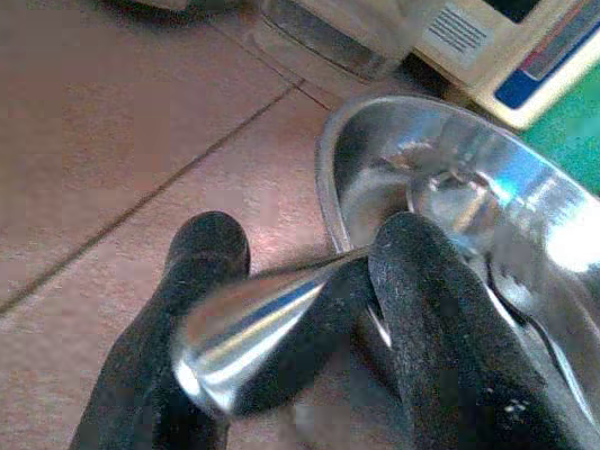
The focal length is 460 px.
Q: What is the distance between the camera and pixel (284, 66)?
(A) 127 millimeters (B) 227 millimeters
A: (B)
Q: what's the real distance pixel (284, 66) to pixel (562, 290)
(A) 166 millimeters (B) 60 millimeters (C) 36 millimeters (D) 100 millimeters
A: (A)
Q: i need the depth for pixel (574, 367)
(A) 179 millimeters (B) 380 millimeters
A: (A)
Q: How far into the scene is pixel (562, 290), counting from the camera?
(A) 387 millimeters (B) 204 millimeters (C) 735 millimeters
A: (B)
Q: Find the depth of pixel (44, 147).
(A) 255 millimeters (B) 126 millimeters
A: (B)
Q: Find the distance between pixel (163, 241) and the camera.
(A) 82 millimeters (B) 125 millimeters
A: (B)
Q: i need the depth for pixel (554, 322)
(A) 193 millimeters (B) 298 millimeters
A: (A)
Q: Tell me how far into the scene pixel (160, 165) sits, measured from the camera.
(A) 143 millimeters (B) 82 millimeters
A: (A)
